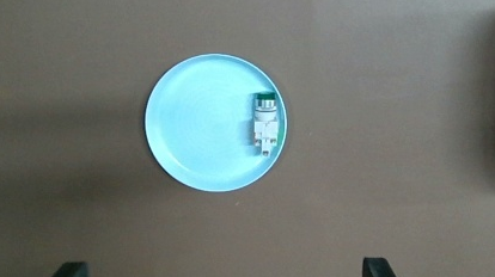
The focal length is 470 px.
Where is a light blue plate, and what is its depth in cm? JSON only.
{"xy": [199, 117], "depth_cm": 61.8}
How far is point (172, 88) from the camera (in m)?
0.61
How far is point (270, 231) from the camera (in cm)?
64.8
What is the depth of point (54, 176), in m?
0.63
